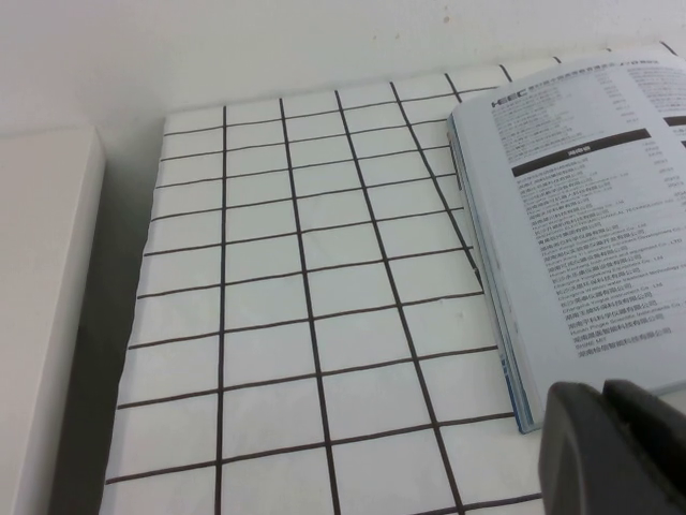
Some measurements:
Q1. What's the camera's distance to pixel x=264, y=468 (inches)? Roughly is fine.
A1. 12

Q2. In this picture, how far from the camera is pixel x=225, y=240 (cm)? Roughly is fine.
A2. 44

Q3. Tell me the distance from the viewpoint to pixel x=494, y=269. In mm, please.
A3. 389

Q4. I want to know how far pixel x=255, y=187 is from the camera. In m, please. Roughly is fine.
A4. 0.49

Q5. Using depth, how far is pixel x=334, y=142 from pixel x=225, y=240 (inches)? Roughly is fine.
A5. 6

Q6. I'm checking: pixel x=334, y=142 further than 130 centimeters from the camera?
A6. no

